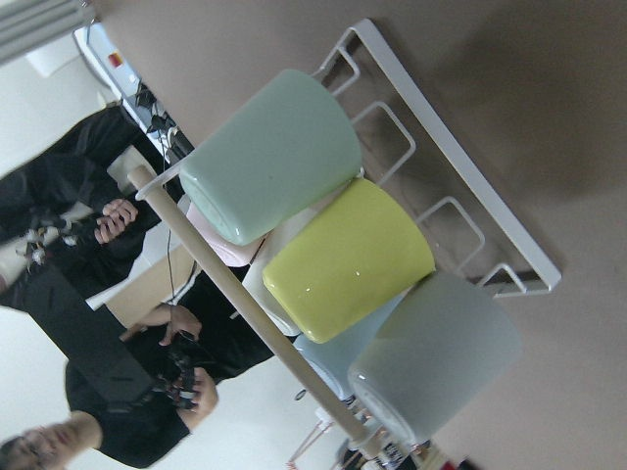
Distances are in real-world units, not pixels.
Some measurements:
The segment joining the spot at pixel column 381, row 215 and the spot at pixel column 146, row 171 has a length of 15.3 cm.
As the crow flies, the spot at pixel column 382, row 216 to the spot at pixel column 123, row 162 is 148.1 cm.
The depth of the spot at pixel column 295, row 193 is 24.3 cm.
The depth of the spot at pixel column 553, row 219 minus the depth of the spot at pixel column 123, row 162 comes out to -125.3 cm.
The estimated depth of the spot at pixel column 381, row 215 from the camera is 25.0 cm.
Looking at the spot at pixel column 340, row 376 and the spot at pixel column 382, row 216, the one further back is the spot at pixel column 340, row 376.
